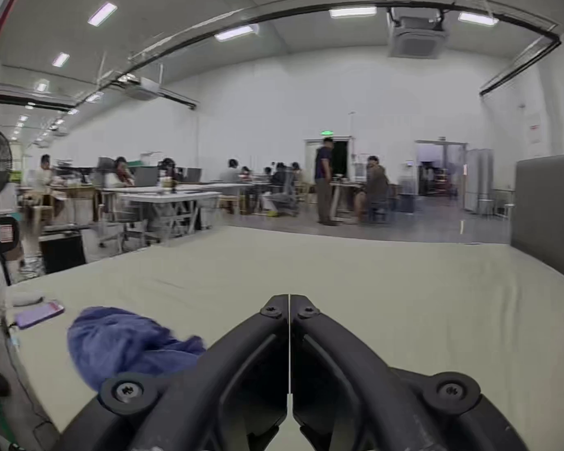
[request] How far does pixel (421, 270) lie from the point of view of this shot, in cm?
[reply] 82.5 cm from the camera.
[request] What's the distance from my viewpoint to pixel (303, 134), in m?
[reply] Depth: 7.065 m.
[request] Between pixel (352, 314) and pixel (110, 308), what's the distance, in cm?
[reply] Somewhere around 63.8 cm.
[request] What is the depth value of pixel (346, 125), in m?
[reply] 6.540 m from the camera.
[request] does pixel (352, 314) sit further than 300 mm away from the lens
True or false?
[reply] true
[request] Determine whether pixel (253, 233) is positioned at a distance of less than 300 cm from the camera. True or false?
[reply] true
